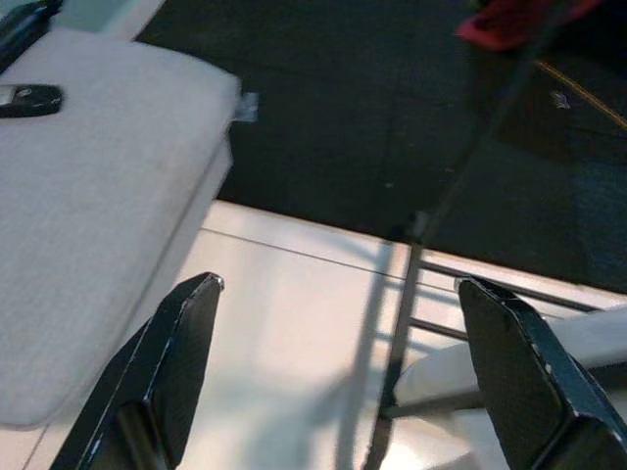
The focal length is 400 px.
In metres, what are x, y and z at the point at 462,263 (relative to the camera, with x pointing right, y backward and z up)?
(0.292, -0.790, -0.061)

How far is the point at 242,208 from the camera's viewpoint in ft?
2.885

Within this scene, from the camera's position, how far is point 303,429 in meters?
0.637

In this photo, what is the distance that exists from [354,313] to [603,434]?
69.2cm

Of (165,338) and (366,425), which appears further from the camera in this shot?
(366,425)

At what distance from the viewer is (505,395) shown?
0.279 feet

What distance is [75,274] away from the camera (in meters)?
0.424

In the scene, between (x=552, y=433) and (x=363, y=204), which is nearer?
(x=552, y=433)

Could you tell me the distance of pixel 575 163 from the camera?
3.213 ft

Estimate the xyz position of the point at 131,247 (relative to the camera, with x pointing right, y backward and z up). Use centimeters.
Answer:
(-21.2, -45.5, -1.6)

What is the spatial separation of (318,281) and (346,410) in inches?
9.49

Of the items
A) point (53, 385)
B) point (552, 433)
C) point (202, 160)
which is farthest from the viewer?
point (202, 160)

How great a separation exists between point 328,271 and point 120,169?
42.8cm

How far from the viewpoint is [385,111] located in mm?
1037

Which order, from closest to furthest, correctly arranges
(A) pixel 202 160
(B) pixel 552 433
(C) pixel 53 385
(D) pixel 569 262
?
(B) pixel 552 433
(C) pixel 53 385
(A) pixel 202 160
(D) pixel 569 262

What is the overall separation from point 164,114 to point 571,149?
97.8 centimetres

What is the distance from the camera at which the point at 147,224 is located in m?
0.473

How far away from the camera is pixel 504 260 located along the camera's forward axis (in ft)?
2.728

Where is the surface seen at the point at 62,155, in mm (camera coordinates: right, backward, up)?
(-330, -513, 101)

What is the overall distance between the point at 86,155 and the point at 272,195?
431 millimetres

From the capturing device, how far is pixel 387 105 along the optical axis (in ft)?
3.447

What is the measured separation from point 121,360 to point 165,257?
1.467 feet

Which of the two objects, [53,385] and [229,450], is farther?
[229,450]
